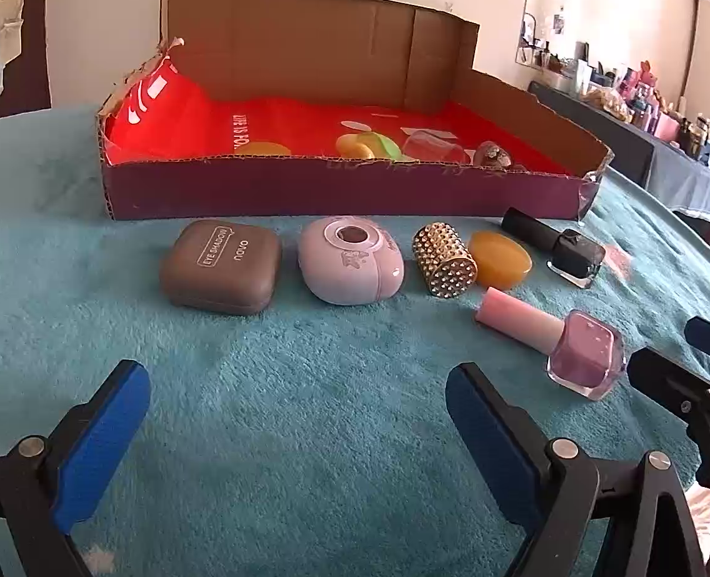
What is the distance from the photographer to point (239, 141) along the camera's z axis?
11.44 inches

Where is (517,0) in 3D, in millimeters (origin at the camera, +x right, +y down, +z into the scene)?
(681, -1059, 1075)

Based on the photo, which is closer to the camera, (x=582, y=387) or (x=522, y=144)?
(x=582, y=387)

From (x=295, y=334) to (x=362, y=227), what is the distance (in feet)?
0.194

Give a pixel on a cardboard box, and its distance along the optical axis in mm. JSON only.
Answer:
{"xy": [337, 191], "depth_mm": 209}

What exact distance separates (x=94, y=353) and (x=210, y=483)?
69mm

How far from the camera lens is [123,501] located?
0.083m

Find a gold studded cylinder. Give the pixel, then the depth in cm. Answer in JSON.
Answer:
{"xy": [444, 260], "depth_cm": 17.3}

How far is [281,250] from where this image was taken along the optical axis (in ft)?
0.573

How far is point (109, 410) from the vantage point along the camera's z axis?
0.252ft

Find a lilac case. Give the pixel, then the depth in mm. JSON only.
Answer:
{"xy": [349, 260], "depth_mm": 159}

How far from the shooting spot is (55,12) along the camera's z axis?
742 millimetres

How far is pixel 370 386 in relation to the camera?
13.8cm

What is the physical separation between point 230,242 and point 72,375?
0.087 meters

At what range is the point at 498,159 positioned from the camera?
29.7cm

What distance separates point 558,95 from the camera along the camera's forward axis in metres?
1.185

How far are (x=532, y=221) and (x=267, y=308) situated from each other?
7.30 inches

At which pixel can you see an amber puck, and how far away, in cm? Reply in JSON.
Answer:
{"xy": [500, 260], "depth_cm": 19.2}

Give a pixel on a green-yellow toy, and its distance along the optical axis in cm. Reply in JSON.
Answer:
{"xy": [365, 145], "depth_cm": 23.4}

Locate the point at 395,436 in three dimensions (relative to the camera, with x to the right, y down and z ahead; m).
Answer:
(0.015, 0.050, 0.124)

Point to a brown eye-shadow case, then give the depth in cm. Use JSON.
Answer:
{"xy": [221, 266], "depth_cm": 14.7}

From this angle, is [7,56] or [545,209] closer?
[545,209]

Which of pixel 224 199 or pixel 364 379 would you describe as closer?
pixel 364 379
